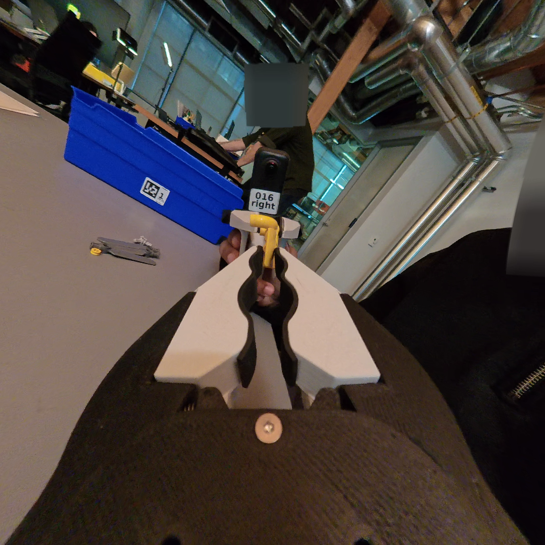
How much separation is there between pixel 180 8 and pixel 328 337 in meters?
7.15

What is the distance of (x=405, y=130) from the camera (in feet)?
10.37

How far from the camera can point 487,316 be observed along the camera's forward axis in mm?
242

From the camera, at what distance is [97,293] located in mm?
189

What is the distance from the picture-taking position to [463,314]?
0.848 ft

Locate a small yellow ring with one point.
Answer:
(95,251)

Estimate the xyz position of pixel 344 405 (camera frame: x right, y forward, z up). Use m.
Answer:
(0.019, 0.061, -0.035)

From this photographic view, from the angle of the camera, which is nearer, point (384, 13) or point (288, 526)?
point (288, 526)

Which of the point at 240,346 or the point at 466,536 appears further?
the point at 240,346

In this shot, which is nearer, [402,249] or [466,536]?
[466,536]

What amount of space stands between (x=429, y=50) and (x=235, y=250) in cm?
277.4

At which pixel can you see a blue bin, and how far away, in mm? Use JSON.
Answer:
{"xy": [147, 165], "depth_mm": 369}

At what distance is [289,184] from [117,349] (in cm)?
203.1

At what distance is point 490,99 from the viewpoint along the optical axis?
2.15 m

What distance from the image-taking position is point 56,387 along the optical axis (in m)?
0.12

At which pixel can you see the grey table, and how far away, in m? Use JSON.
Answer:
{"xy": [59, 295], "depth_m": 0.167}

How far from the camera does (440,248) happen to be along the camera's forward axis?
8.749ft

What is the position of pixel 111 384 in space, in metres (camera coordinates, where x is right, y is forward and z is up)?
(-0.044, 0.062, -0.030)

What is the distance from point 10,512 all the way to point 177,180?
1.280 ft

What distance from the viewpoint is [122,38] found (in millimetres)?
2788
